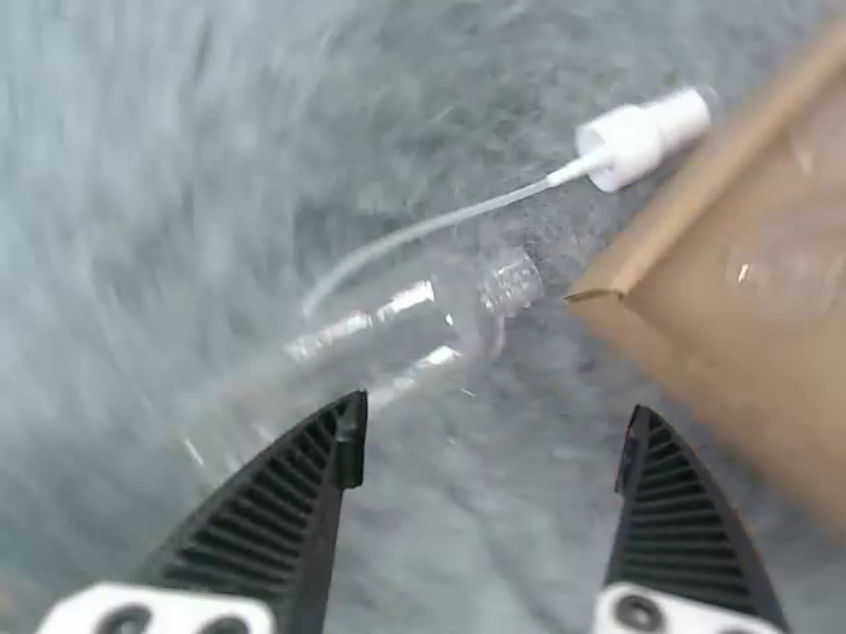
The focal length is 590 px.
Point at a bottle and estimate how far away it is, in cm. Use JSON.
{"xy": [403, 336], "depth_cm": 20.7}
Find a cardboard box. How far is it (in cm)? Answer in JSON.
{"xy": [759, 375], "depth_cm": 22.2}
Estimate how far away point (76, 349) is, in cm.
20.1
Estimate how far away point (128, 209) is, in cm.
20.1
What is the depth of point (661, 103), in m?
0.209
